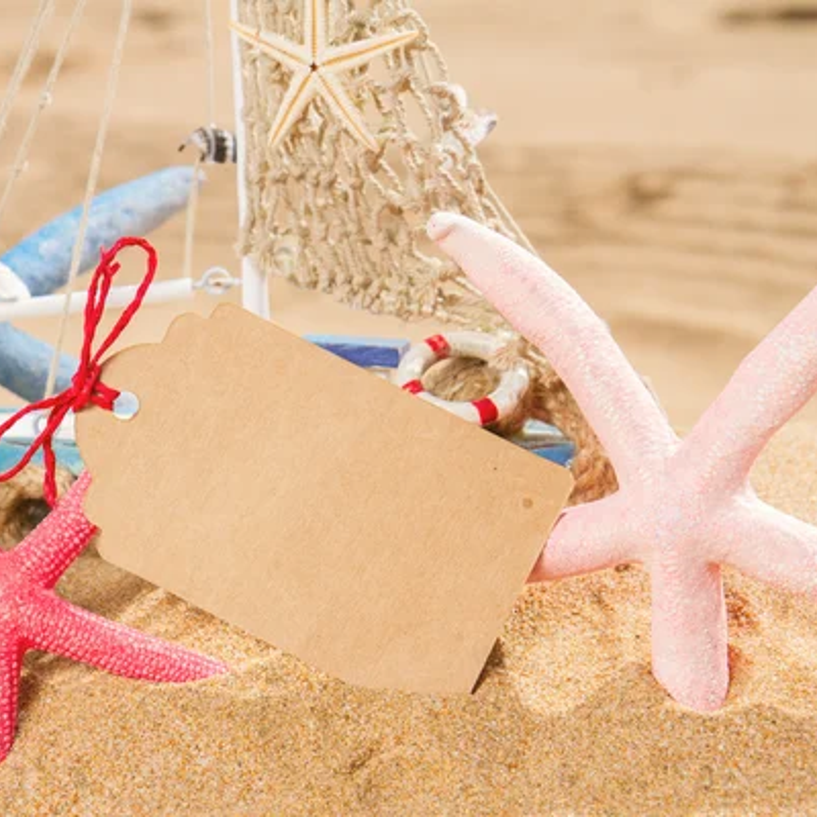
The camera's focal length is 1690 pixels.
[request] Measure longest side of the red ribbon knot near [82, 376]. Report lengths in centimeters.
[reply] 5.4
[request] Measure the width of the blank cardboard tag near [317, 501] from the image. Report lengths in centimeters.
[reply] 5.6
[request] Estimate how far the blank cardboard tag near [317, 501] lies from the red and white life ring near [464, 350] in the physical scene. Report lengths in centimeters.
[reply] 7.8
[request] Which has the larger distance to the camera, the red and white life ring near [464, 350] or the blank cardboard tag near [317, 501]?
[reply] red and white life ring
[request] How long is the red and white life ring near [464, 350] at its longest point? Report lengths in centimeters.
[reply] 2.9
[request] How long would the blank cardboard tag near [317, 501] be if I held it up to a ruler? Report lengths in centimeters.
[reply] 9.0
